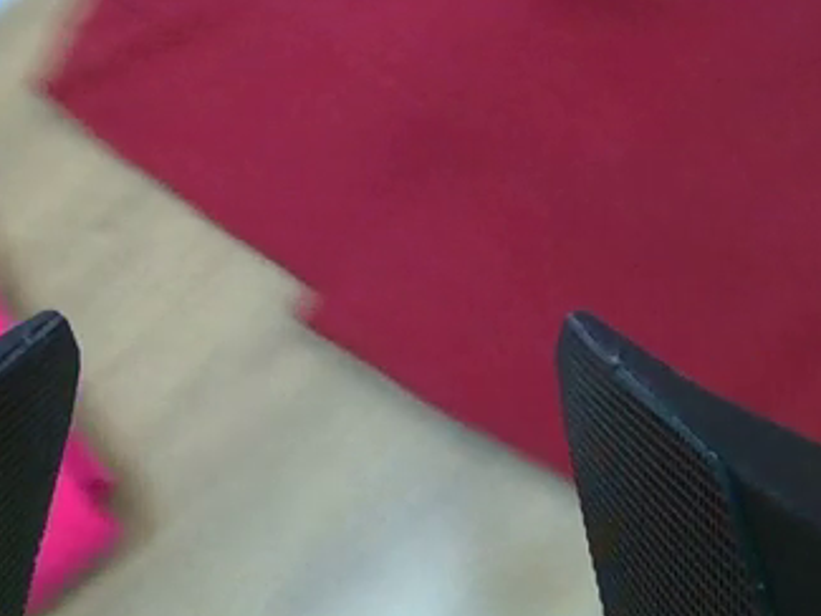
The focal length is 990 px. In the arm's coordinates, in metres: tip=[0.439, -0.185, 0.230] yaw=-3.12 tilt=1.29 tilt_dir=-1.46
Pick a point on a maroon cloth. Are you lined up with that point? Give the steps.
Maroon cloth: pixel (645, 29)
Where the gripper would land if lowered straight down: (516, 498)
Gap right in the picture ≈ 0.061 m
Gap up in the picture ≈ 0.167 m
Picture right, in the arm's axes = (cos(yaw), sin(yaw)) = (cos(-3.12), sin(-3.12)) = (-1.000, -0.022)
Picture up, in the arm's axes = (-sin(yaw), cos(yaw)) = (0.022, -1.000)
Move = gap right × picture right + gap up × picture up = 0.061 × (-1.000, -0.022) + 0.167 × (0.022, -1.000) = (-0.057, -0.168) m
Target = tip + move = (0.439, -0.185) + (-0.057, -0.168) = (0.382, -0.353) m
Length of the move = √((-0.057)² + (-0.168)²) = 0.177 m
Lined up (within 0.02 m)? 0.177 ≥ 0.02, so no
